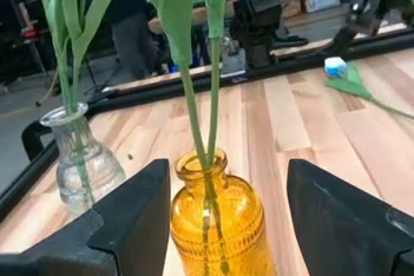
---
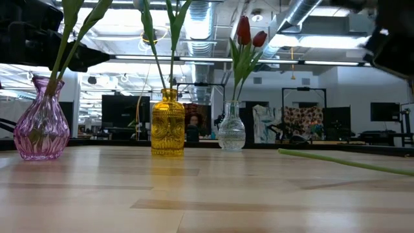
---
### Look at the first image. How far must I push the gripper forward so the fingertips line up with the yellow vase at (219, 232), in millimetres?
Approximately 96 mm

